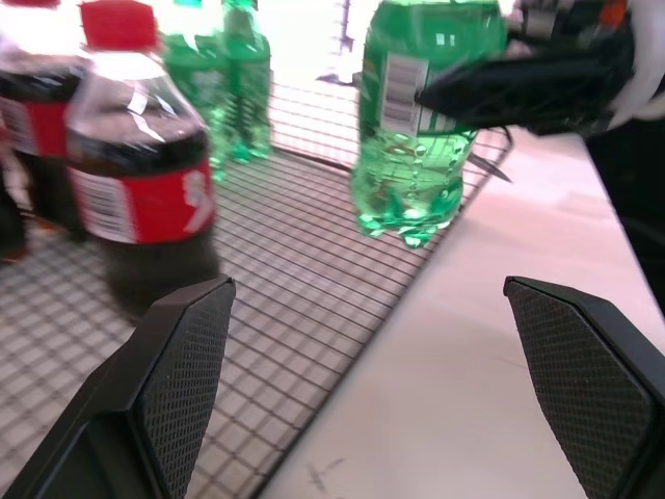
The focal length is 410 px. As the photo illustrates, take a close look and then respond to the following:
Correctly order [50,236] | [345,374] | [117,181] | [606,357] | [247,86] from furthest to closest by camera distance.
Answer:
1. [247,86]
2. [50,236]
3. [345,374]
4. [117,181]
5. [606,357]

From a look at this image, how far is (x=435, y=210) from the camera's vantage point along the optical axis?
0.698 ft

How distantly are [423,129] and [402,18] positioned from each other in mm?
44

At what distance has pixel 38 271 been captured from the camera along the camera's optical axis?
10.23 inches

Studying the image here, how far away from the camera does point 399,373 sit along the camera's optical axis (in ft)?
0.76

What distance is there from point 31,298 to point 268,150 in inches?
10.30

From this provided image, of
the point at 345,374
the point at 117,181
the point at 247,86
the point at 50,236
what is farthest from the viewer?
the point at 247,86

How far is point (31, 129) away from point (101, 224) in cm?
9.6

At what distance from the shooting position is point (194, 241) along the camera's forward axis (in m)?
0.20

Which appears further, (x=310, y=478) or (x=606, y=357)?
(x=310, y=478)

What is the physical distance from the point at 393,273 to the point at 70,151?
21.6 cm

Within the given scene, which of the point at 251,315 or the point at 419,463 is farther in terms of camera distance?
the point at 251,315

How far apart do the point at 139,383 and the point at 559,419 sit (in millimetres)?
77

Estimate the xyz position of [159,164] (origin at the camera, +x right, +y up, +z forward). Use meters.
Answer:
(-0.073, 0.037, 0.174)

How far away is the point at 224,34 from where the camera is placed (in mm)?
337

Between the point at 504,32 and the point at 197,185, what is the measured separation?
14.8 cm

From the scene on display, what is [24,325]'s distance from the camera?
22.5 centimetres

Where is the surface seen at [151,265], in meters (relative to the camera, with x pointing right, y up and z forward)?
(-0.086, -0.007, 0.196)

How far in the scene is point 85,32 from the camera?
0.16 metres

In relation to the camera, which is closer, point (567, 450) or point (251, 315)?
point (567, 450)

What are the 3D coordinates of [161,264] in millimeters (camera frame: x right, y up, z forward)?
(-82, -6, 197)

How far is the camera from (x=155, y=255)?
19.3 cm

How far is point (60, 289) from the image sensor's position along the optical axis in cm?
25.1
